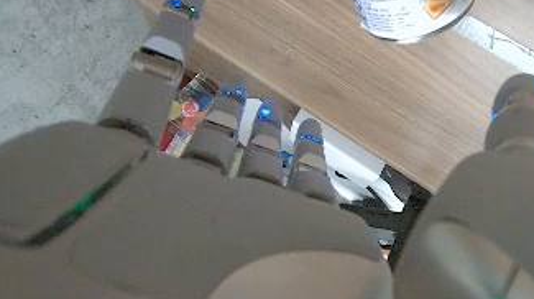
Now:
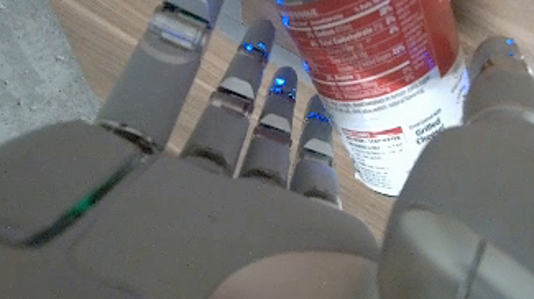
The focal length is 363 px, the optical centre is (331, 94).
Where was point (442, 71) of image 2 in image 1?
out of view
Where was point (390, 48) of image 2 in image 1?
out of view
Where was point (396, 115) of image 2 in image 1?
out of view
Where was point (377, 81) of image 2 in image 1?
out of view
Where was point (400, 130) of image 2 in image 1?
out of view
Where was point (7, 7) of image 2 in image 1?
out of view
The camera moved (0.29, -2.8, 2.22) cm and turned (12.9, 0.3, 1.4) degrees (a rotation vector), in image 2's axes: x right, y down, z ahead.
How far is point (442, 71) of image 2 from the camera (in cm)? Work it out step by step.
In image 1: out of view, so can't triangulate
Depth ≈ 14.0 cm
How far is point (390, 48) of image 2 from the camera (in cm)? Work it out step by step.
In image 1: out of view, so can't triangulate
Depth ≈ 12.7 cm
